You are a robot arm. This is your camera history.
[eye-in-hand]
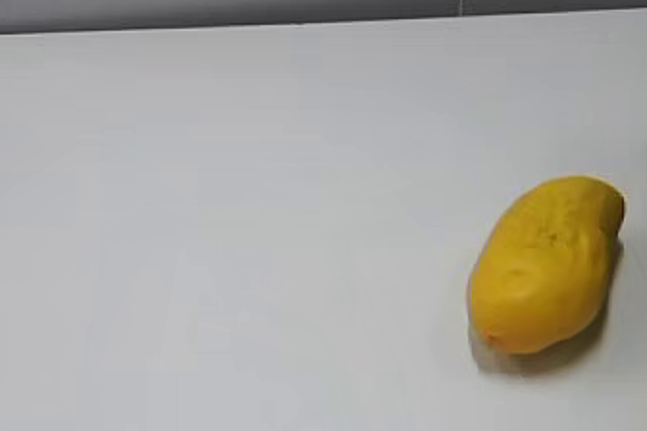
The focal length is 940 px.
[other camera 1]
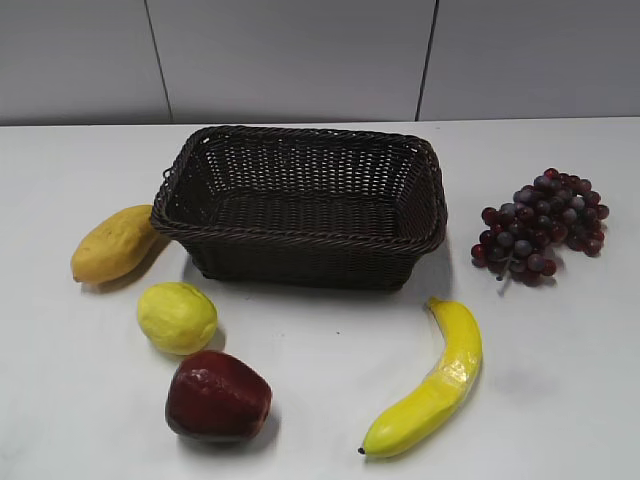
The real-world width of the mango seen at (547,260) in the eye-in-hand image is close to 0.06m.
